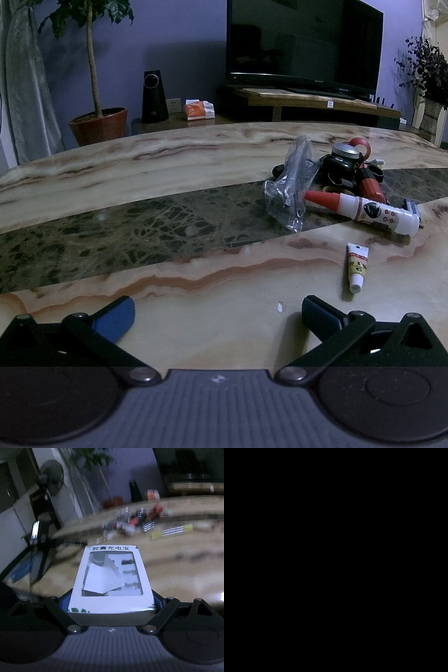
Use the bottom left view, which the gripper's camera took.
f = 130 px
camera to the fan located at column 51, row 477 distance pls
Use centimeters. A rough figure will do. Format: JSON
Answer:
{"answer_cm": 105}
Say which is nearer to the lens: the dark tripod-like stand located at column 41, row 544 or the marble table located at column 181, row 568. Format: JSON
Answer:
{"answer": "marble table"}
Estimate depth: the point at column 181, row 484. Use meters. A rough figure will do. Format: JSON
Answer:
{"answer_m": 1.00}
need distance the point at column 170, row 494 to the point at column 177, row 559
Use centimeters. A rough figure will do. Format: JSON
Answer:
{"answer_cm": 130}
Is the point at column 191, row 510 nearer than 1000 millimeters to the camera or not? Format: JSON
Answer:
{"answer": true}
